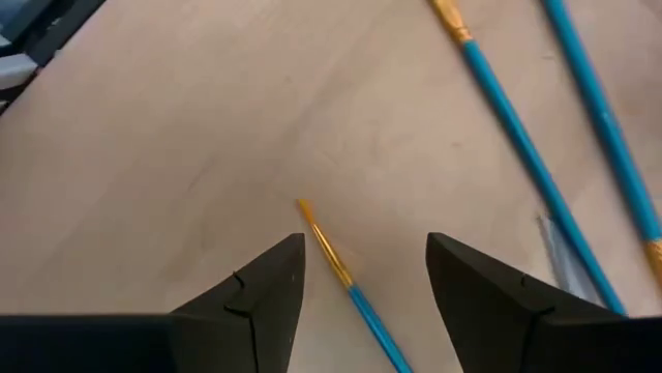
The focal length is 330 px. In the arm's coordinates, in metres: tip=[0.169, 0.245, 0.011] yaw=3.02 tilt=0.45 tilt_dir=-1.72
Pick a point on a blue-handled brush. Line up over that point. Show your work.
Blue-handled brush: pixel (347, 275)
Where the gripper would land: (359, 241)
Error right in the image ≈ -0.005 m
Error up in the image ≈ -0.013 m
Image right, in the arm's axes = (cos(yaw), sin(yaw)) = (cos(3.02), sin(3.02)) = (-0.993, 0.121)
Image up, in the arm's axes = (-sin(yaw), cos(yaw)) = (-0.121, -0.993)
Move = error right × image right + error up × image up = -0.005 × (-0.993, 0.121) + (-0.013) × (-0.121, -0.993) = (0.007, 0.012) m
Target = tip + move = (0.169, 0.245) + (0.007, 0.012) = (0.176, 0.257) m
Length of the move = √(0.007² + 0.012²) = 0.014 m
Lined up before moving (within 0.02 m)? 0.014 < 0.02, so yes
